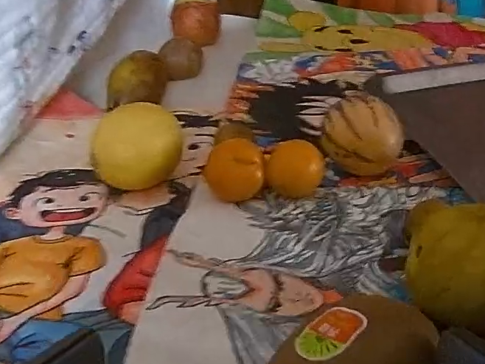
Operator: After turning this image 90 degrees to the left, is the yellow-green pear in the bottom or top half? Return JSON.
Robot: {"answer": "top"}
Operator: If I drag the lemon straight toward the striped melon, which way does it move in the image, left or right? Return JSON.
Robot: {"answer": "right"}
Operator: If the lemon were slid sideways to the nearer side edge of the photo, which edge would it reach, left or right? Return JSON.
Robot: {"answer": "left"}
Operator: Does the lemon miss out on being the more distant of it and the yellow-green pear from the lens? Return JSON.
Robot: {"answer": "no"}
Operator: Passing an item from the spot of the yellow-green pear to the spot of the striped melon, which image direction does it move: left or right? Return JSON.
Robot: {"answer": "left"}
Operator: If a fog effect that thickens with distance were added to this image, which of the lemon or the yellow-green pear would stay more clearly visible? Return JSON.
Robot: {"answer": "the yellow-green pear"}
